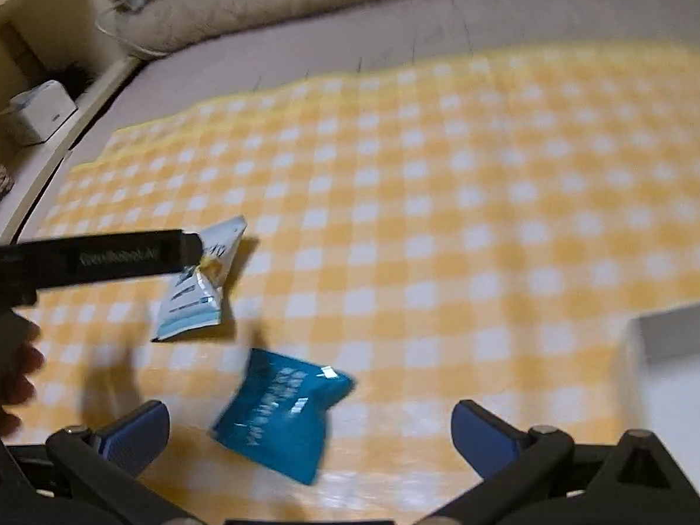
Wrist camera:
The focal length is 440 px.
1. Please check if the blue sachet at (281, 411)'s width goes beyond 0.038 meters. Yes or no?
yes
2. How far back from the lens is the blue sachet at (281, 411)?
About 23.0 centimeters from the camera.
